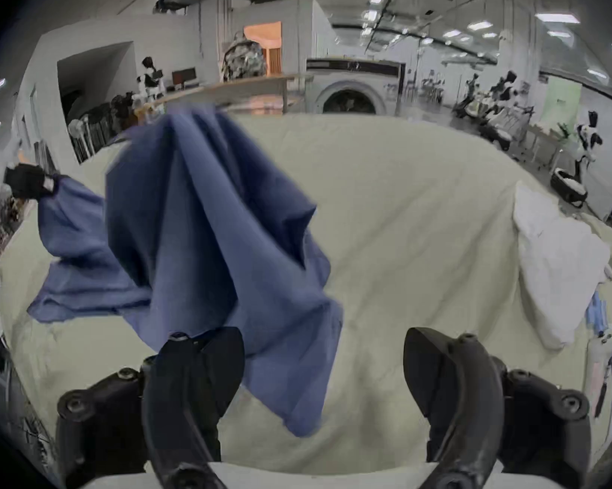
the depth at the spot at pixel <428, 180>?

33.7 centimeters

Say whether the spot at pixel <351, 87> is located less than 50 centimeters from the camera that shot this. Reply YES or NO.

NO

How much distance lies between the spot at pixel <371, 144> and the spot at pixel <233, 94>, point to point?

89.5 centimeters

